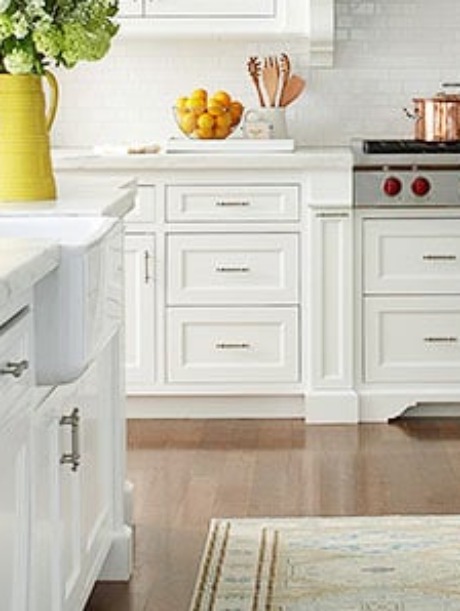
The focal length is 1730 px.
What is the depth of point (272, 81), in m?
6.535
